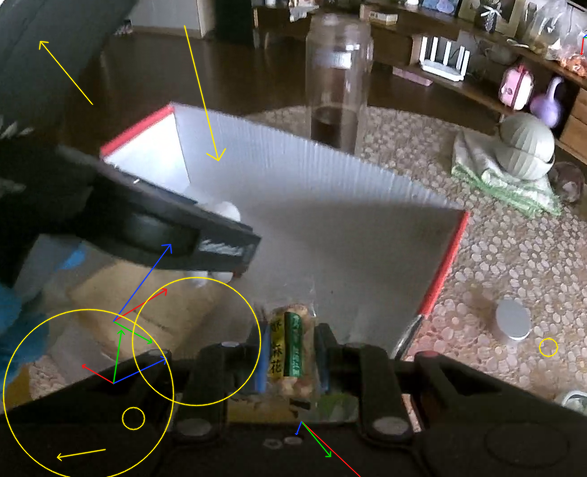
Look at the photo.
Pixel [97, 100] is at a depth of 72.9 inches.
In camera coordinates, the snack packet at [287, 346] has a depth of 5.2 inches.
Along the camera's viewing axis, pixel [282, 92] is 66.1 inches out.
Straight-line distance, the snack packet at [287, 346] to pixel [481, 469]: 3.9 inches.
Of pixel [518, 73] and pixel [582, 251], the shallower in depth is pixel [582, 251].
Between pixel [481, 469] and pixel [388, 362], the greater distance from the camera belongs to pixel [388, 362].
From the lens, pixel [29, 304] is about 3.9 inches away.
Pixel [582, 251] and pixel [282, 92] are 64.7 inches apart.
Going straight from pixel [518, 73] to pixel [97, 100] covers 97.1 inches.
